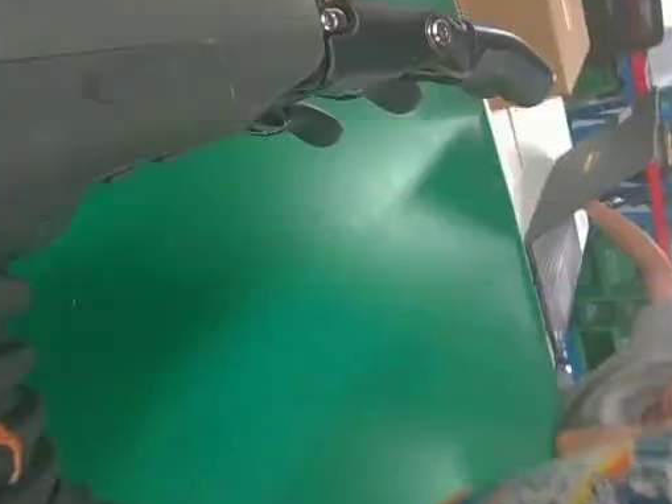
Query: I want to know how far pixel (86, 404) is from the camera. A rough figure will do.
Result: 30 centimeters
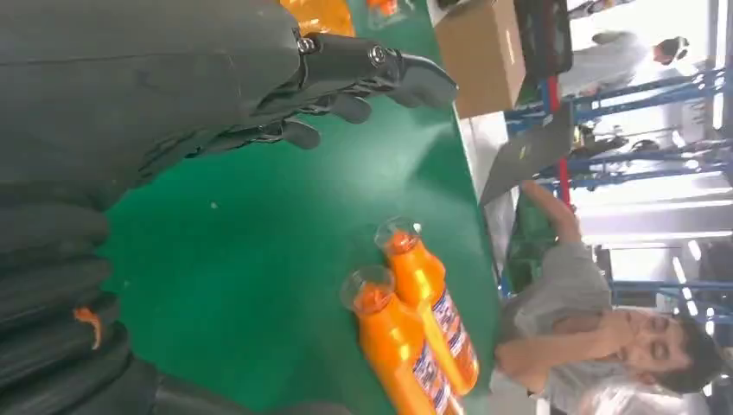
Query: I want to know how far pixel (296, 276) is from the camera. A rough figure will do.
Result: 37 centimeters
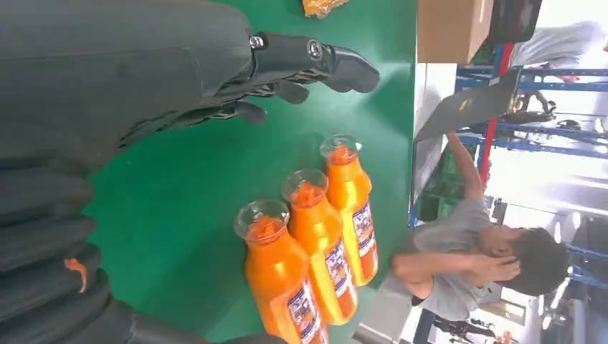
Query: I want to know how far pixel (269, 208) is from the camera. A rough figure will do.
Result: 37 centimeters
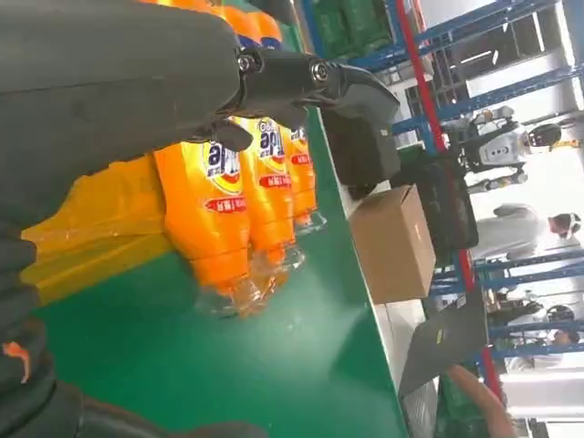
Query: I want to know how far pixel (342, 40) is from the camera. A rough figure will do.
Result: 271 centimeters
